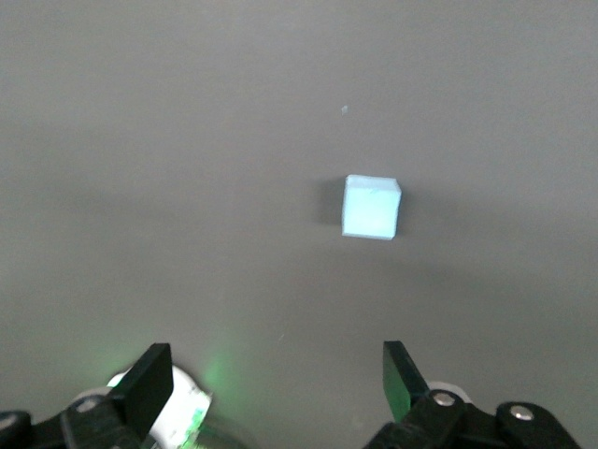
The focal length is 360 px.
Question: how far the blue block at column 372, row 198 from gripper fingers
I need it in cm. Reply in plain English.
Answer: Straight-line range from the fingertips to the blue block at column 372, row 198: 27.9 cm.

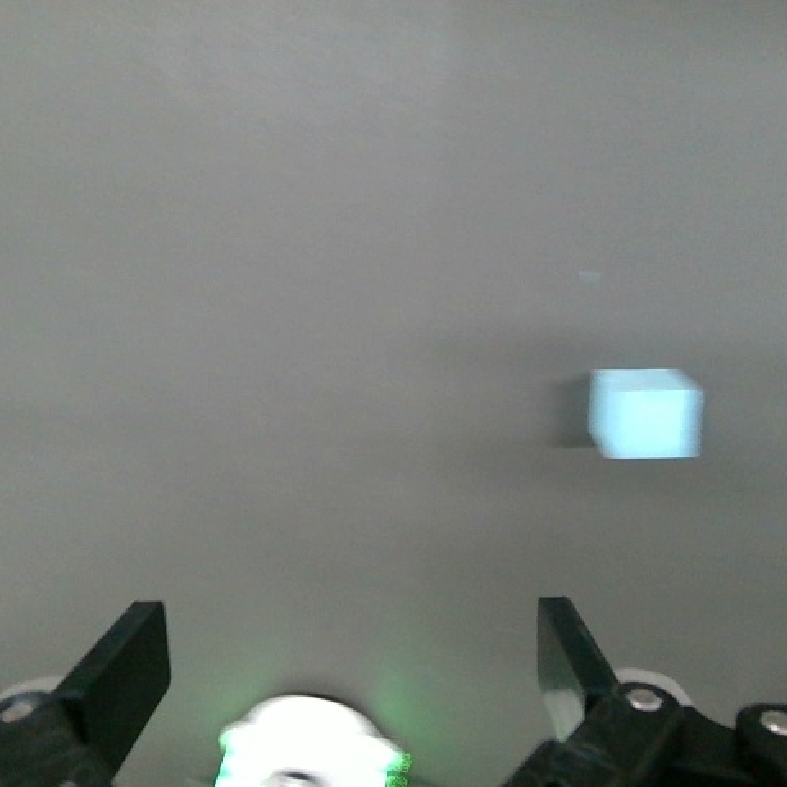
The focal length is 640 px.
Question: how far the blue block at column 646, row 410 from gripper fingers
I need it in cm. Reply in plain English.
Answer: Straight-line range from the fingertips to the blue block at column 646, row 410: 38.7 cm.

